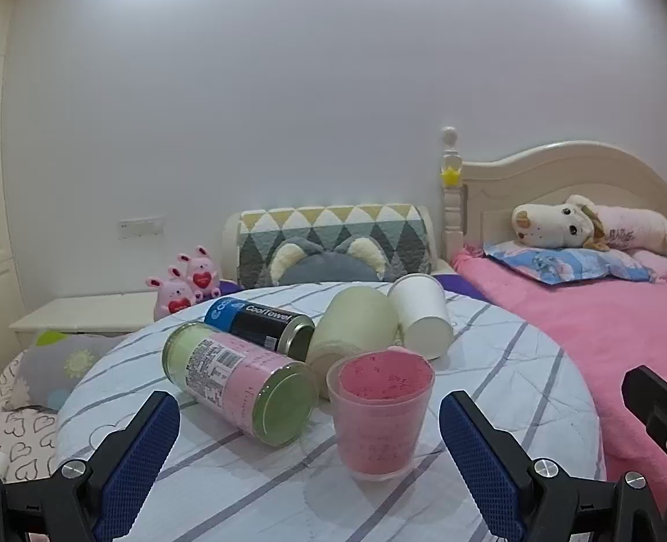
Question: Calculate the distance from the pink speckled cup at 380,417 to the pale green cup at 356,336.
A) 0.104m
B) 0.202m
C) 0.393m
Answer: A

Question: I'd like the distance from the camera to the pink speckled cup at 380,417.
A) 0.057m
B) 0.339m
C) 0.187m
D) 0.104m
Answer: C

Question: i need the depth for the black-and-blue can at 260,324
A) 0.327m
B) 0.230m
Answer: A

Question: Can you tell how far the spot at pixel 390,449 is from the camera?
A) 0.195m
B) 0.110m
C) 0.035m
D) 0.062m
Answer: A

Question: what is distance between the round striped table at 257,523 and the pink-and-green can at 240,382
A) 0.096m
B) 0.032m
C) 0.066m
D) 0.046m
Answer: A

